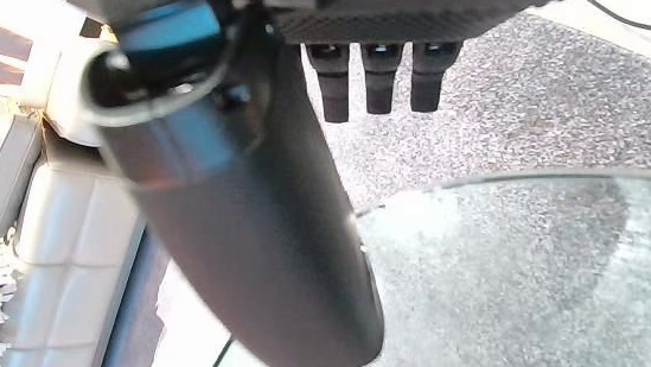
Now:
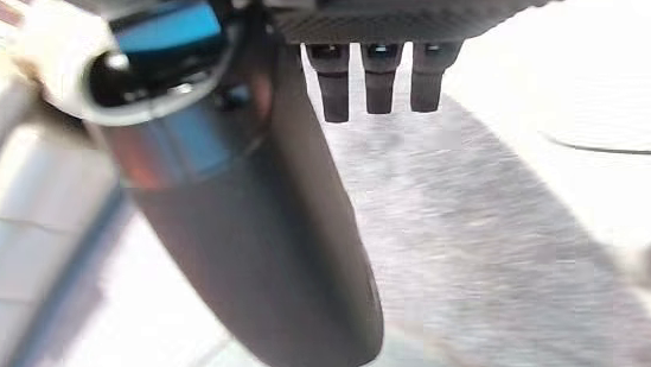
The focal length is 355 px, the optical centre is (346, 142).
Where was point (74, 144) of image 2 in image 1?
[93, 174]
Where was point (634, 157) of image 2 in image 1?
out of view
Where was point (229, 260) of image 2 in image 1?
on the gripper
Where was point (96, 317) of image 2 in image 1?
[156, 345]
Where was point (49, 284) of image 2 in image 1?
[105, 323]
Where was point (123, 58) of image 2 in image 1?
on the gripper
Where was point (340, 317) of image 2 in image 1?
on the gripper
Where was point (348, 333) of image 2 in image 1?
on the gripper
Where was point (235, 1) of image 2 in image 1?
on the gripper
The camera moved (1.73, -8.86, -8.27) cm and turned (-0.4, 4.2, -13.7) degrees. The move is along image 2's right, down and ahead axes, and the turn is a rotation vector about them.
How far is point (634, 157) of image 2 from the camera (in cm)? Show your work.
Same point in image 1: out of view, so can't triangulate
Depth: about 40.2 cm
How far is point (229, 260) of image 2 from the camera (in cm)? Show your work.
Same point in image 1: it moves with the camera, so can't triangulate
Depth: about 6.5 cm
